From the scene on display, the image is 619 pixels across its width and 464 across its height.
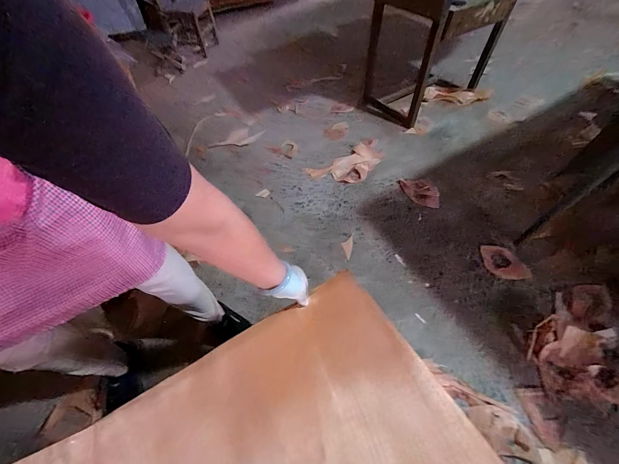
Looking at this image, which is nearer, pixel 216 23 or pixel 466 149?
pixel 466 149

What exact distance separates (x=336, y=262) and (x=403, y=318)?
12.18 inches

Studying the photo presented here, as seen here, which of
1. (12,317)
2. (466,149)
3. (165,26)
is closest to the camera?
(12,317)

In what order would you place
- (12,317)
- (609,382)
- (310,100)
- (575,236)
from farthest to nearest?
(310,100) → (575,236) → (609,382) → (12,317)

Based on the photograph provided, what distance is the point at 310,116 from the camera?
1.71 m

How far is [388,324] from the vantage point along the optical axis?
0.57 m

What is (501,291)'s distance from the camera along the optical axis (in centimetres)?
95.6

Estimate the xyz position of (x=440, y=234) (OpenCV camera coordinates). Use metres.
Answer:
(0.568, 0.012, 1.134)

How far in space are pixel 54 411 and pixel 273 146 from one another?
1.37 m

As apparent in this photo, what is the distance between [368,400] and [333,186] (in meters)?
0.94

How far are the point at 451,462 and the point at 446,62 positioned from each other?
8.566 feet

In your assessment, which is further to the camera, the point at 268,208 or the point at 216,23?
the point at 216,23

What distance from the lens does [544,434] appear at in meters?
0.71

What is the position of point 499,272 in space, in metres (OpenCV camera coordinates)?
(0.728, 0.154, 1.003)

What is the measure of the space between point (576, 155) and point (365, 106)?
119.7 centimetres

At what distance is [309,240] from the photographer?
1.09 m

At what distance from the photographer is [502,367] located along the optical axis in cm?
80.5

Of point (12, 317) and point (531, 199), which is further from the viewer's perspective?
point (531, 199)

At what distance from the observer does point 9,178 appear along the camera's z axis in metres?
0.36

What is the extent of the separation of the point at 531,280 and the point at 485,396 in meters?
0.49

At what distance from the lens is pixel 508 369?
0.80m

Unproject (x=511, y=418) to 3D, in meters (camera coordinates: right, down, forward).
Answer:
(0.567, 0.524, 0.733)

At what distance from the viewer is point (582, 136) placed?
1.10m
